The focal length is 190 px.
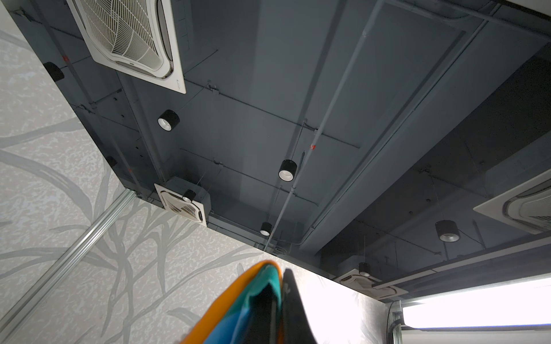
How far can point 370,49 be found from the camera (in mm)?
1879

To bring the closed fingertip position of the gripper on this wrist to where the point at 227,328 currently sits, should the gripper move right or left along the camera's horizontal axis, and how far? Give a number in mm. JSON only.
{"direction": "left", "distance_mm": 17}

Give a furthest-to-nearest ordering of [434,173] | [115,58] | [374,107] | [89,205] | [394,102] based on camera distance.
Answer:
[434,173] > [374,107] > [394,102] > [115,58] > [89,205]

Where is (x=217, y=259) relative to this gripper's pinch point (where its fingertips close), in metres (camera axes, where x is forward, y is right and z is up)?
(0.579, -0.197, -0.237)

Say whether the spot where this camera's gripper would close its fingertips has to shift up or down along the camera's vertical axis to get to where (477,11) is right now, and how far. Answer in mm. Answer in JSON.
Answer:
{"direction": "up", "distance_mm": 1029}

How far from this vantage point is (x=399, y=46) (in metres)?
1.798

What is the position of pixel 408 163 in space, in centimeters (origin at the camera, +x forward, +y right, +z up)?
(195.7, 135.5, 7.1)

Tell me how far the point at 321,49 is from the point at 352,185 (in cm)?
149.7

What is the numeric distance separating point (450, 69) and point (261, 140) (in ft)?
7.290

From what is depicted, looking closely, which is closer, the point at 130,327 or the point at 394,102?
the point at 130,327

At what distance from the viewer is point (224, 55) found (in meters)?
2.346

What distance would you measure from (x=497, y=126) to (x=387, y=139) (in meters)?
1.229

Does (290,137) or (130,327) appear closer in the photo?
(130,327)

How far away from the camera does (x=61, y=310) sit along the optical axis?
1.719ft

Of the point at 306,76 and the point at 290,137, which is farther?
the point at 290,137

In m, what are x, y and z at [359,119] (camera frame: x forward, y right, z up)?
(2.370, 1.039, 0.599)

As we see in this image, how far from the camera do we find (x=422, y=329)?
54.4 cm

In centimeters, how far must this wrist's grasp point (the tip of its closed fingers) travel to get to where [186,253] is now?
68.0

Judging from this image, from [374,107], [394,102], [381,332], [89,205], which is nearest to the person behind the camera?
[89,205]

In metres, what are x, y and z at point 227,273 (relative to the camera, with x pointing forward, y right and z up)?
(0.654, -0.160, -0.325)

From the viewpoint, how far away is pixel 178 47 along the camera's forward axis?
1539mm

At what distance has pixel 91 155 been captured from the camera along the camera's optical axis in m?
0.543

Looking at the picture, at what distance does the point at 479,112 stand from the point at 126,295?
3.067 m

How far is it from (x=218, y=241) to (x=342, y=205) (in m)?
2.359

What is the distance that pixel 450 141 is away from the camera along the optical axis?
2.254 m

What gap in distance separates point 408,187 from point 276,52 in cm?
251.1

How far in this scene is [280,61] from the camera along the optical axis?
2.208 m
